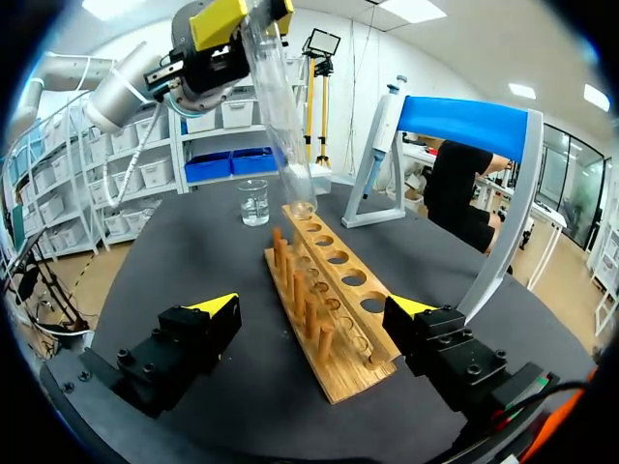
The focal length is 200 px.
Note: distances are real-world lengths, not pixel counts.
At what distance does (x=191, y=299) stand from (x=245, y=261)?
0.11 metres

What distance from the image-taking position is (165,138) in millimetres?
1382

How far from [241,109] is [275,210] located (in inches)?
53.27

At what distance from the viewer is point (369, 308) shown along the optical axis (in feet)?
0.77

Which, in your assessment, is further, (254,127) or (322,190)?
(254,127)

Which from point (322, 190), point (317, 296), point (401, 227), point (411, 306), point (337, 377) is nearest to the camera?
point (411, 306)

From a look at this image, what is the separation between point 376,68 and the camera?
213.5 cm

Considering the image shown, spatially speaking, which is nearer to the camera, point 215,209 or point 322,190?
point 215,209

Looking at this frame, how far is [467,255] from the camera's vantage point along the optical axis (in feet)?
1.03

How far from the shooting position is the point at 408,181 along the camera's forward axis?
8.693 feet

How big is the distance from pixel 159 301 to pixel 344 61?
288.0 cm

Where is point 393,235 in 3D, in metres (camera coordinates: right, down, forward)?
(0.159, 0.019, 0.388)

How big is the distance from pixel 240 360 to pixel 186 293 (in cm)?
13.4

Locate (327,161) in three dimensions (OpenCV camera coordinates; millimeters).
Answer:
(141, -661, 2042)

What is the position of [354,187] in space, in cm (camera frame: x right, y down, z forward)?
(8.0, -7.6, 39.2)

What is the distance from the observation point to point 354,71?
2060 millimetres

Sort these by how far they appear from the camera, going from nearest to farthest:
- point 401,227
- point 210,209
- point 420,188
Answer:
point 401,227 → point 210,209 → point 420,188

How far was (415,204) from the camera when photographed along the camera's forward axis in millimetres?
2105

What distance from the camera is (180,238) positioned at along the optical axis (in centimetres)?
36.0

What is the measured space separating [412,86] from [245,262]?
3.57 m

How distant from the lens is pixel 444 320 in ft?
0.20

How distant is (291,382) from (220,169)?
172.0 centimetres

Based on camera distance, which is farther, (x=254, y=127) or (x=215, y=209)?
(x=254, y=127)
